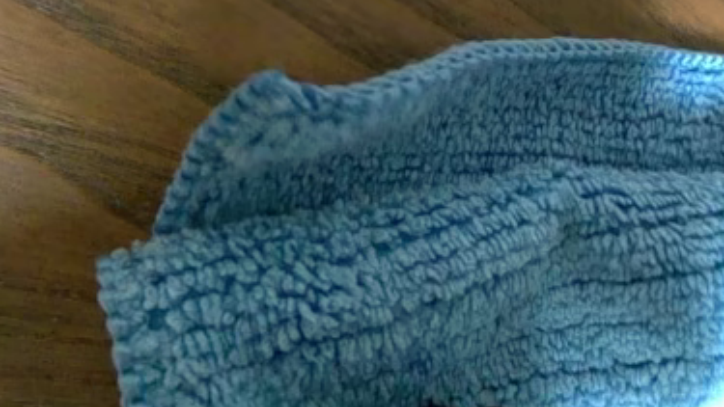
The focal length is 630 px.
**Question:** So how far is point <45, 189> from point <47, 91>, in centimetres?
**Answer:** Estimated: 1.1 centimetres.

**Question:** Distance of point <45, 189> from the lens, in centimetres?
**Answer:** I'd say 7.9 centimetres.

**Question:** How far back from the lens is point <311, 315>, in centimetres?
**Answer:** That's 8.4 centimetres.

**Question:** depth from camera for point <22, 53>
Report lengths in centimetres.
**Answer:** It's roughly 7.5 centimetres from the lens.

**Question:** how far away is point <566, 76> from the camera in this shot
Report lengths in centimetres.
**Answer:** Point <566, 76> sits about 9.8 centimetres away.

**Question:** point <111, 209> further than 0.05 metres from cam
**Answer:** Yes

